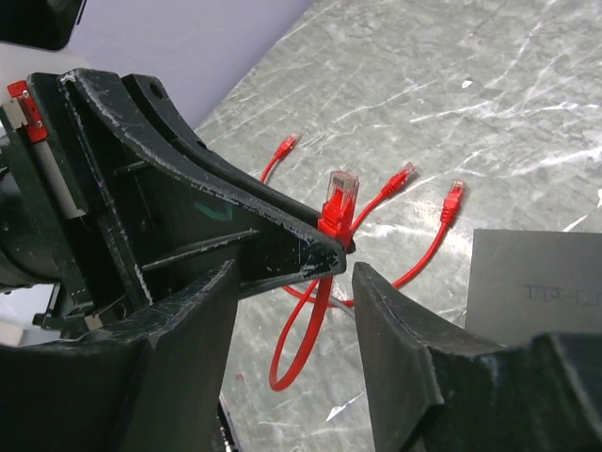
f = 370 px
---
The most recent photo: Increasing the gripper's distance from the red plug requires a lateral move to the left.
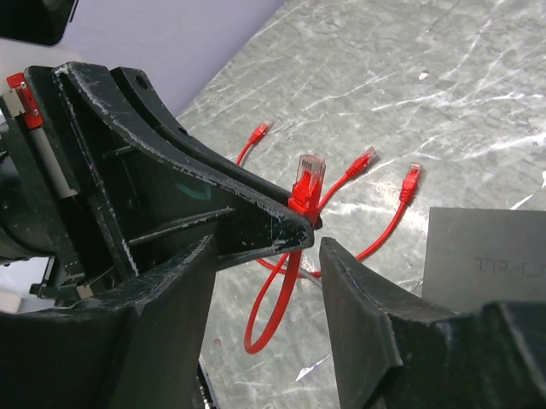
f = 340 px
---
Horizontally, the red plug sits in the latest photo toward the right.
